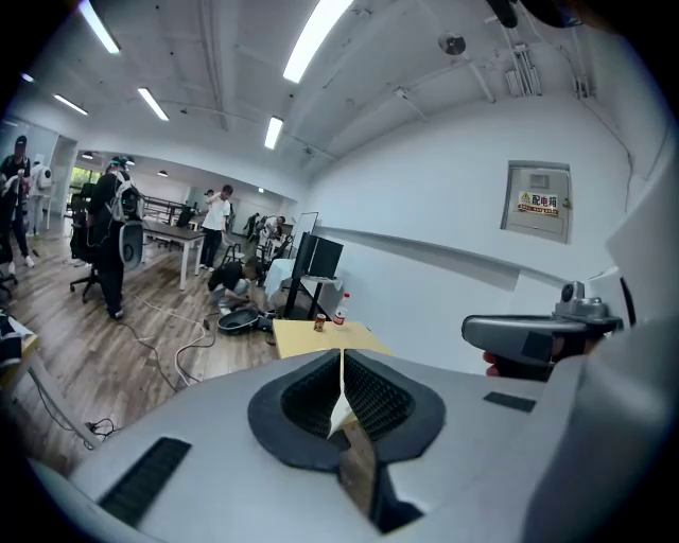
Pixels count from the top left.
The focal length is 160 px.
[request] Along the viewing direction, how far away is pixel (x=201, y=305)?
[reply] Around 5.3 ft
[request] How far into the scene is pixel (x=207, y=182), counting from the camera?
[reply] Around 13.5 ft
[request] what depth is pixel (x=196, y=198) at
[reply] Around 14.7 ft
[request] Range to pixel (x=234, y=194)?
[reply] Around 15.8 ft
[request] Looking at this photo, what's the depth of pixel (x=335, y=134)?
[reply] Around 8.5 ft
